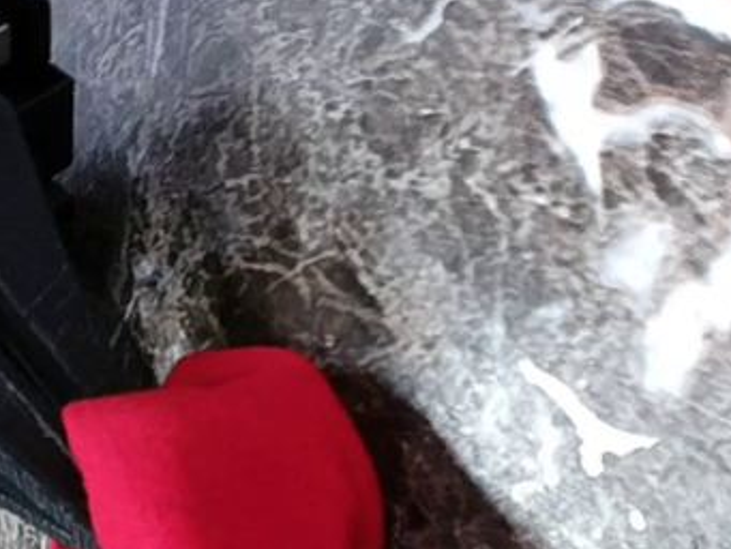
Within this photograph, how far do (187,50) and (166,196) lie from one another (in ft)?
0.10

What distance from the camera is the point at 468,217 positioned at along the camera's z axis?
90 mm

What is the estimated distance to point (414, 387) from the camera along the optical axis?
0.299ft

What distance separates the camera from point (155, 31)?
0.15 metres

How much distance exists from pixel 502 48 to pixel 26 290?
0.240 ft

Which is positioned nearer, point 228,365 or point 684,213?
point 684,213

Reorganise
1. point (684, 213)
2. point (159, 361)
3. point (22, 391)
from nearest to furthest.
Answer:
point (684, 213), point (22, 391), point (159, 361)

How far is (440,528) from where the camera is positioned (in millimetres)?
84

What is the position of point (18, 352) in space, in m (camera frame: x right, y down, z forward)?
(-0.051, 0.011, 0.099)

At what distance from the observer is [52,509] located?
9.4 cm

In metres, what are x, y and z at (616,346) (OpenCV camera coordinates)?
(0.026, 0.007, 0.074)

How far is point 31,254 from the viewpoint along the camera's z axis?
0.10 meters

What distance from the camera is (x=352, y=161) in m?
0.10

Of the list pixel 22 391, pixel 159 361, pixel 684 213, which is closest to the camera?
pixel 684 213

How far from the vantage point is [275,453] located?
8.2cm

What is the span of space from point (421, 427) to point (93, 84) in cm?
13.2

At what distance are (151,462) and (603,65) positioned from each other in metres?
0.07

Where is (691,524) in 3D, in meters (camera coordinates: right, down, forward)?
(0.032, 0.023, 0.064)

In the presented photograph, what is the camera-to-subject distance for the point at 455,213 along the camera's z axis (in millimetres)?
91

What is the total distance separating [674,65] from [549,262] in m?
0.03

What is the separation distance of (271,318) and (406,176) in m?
0.03

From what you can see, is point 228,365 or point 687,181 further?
point 228,365

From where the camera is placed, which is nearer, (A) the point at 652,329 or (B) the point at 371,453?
(A) the point at 652,329
